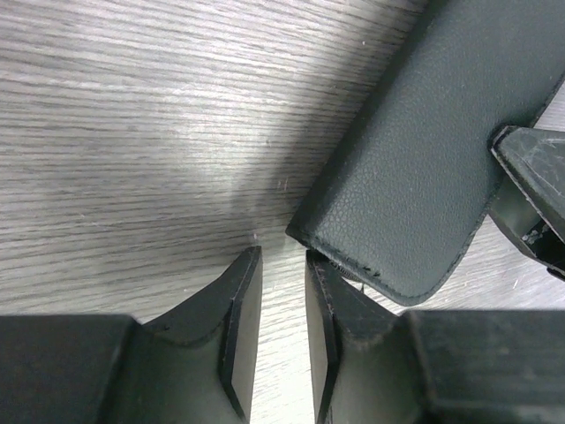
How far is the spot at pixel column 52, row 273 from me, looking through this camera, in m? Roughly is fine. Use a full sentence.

The camera is separated from the spot at pixel column 52, row 273 by 0.11 m.

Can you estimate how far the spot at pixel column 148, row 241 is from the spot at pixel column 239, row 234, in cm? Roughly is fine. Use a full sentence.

Measured in 3D, the distance from the spot at pixel column 239, row 234 to the spot at pixel column 148, row 241 is 3 cm.

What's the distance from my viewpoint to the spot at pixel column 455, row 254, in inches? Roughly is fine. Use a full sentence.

In camera coordinates, the spot at pixel column 455, row 254 has a depth of 7 in.

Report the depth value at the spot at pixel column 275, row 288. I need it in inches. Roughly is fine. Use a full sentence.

Measured from the camera, the spot at pixel column 275, row 288 is 6 in away.

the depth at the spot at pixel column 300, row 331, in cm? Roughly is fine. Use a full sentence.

The camera sees the spot at pixel column 300, row 331 at a depth of 18 cm.

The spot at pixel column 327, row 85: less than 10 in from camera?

Yes.

